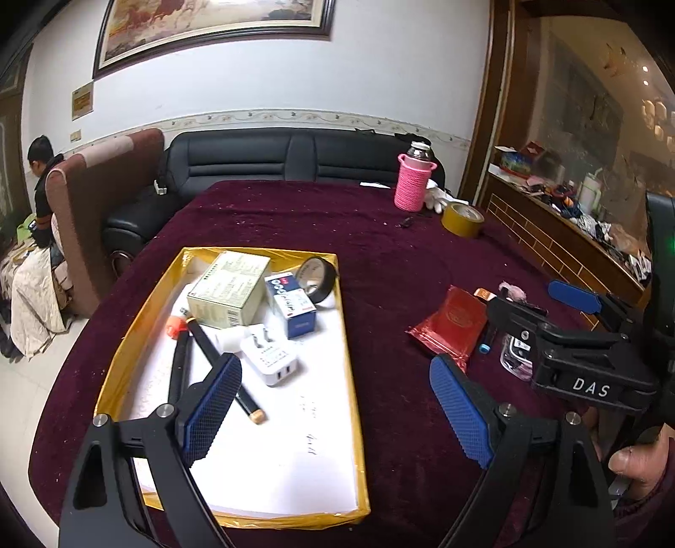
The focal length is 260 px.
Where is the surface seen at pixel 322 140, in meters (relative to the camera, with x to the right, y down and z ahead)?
(-0.083, -0.880, 1.416)

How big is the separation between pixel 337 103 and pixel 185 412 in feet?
6.107

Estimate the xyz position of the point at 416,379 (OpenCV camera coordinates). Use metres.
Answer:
(0.086, 0.104, 0.258)

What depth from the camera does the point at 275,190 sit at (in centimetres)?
66.5

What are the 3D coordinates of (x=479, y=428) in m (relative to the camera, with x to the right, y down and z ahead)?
(0.045, 0.046, 0.064)

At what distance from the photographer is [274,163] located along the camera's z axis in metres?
1.403

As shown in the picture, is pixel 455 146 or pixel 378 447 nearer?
pixel 378 447

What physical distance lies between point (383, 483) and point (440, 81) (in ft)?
7.072

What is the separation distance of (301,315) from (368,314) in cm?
10.0

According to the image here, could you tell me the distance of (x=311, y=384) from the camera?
238 millimetres

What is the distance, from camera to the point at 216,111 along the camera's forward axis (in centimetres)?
133.8

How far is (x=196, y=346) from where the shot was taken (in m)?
0.247

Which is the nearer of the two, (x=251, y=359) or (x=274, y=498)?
(x=274, y=498)

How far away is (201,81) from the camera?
1.168 m

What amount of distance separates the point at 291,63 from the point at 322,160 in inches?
29.99

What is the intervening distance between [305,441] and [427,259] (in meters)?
0.382

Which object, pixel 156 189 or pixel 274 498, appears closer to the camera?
pixel 274 498

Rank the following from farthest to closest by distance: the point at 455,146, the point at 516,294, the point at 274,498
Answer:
the point at 455,146, the point at 516,294, the point at 274,498

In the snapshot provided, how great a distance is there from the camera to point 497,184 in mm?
1250

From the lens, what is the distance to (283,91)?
1.340 metres

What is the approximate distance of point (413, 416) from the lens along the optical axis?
0.222 meters

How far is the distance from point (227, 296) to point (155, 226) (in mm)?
1193

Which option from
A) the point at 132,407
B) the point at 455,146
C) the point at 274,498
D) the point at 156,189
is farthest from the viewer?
the point at 455,146
